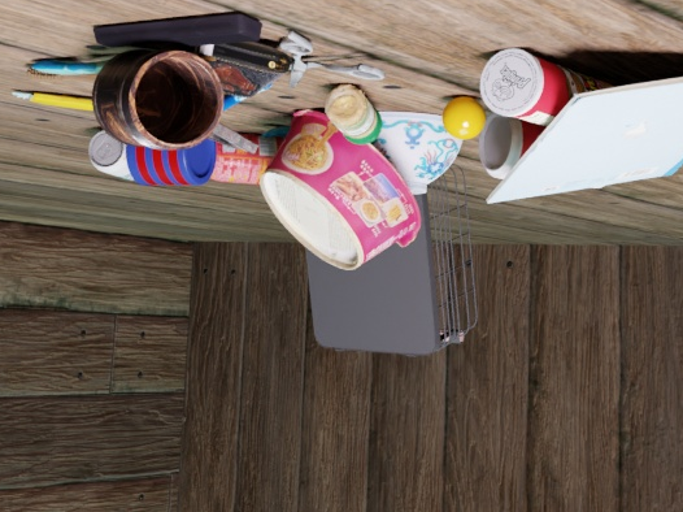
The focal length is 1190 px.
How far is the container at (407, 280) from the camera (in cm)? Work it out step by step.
Edge pixels: (452, 167), (452, 345)
Physical size across the view: about 21.3 cm
Size in the image = 345 - 167 = 178 px
Distance from the camera = focal length * physical size / size in the image = 1190 * 21.3 / 178 = 142.4 cm
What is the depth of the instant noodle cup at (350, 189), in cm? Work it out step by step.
Edge pixels: (292, 116), (415, 238)
Physical size across the view: about 18.1 cm
Size in the image = sqrt((415 - 292)^2 + (238 - 116)^2) = 173 px
Distance from the camera = focal length * physical size / size in the image = 1190 * 18.1 / 173 = 124.5 cm
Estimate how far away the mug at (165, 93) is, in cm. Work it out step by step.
Edge pixels: (91, 99), (223, 99)
Physical size across the view: about 10.4 cm
Size in the image = 223 - 91 = 132 px
Distance from the camera = focal length * physical size / size in the image = 1190 * 10.4 / 132 = 93.8 cm
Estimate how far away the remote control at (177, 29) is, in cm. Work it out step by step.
Edge pixels: (96, 41), (262, 24)
Physical size across the view: about 12.4 cm
Size in the image = sqrt((262 - 96)^2 + (41 - 24)^2) = 167 px
Distance from the camera = focal length * physical size / size in the image = 1190 * 12.4 / 167 = 88.4 cm
